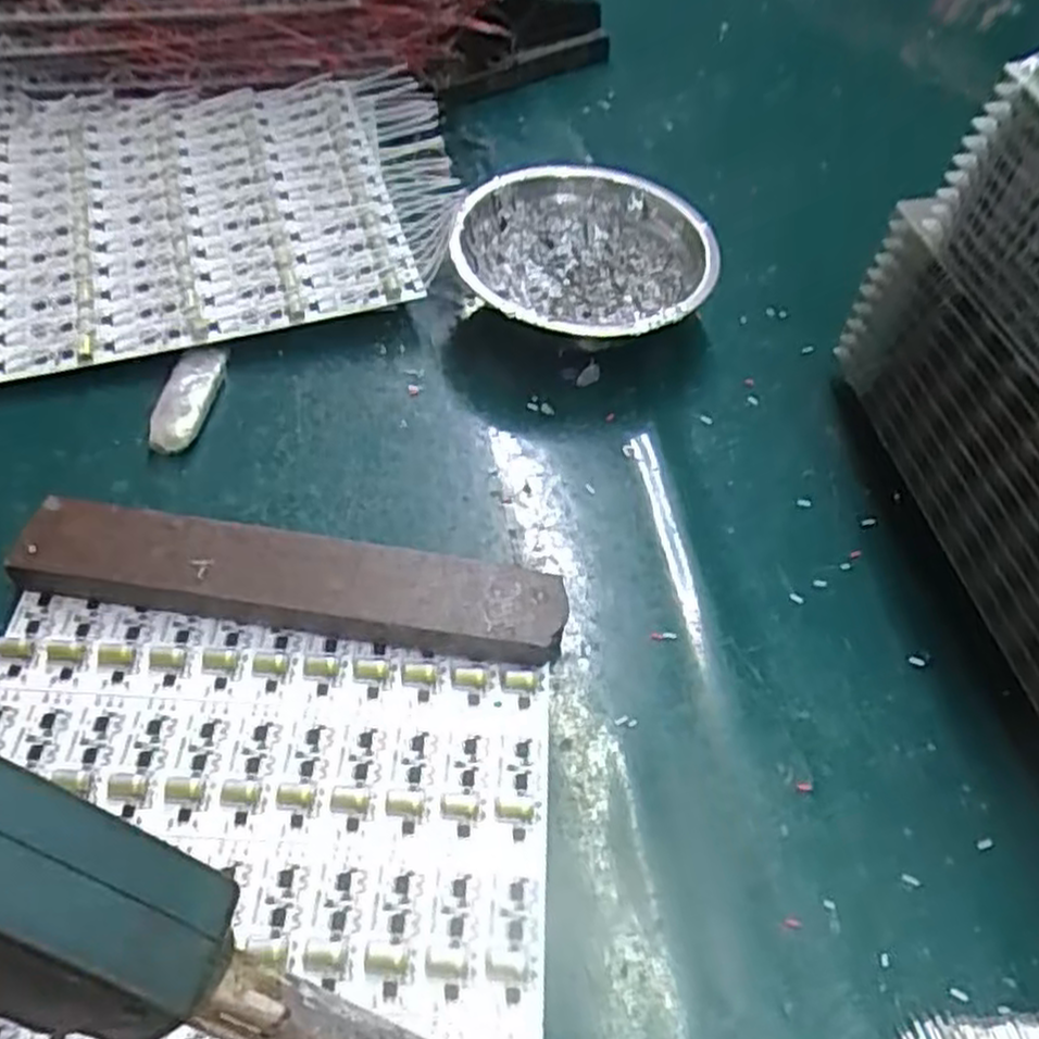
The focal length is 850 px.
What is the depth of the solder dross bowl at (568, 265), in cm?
42.6
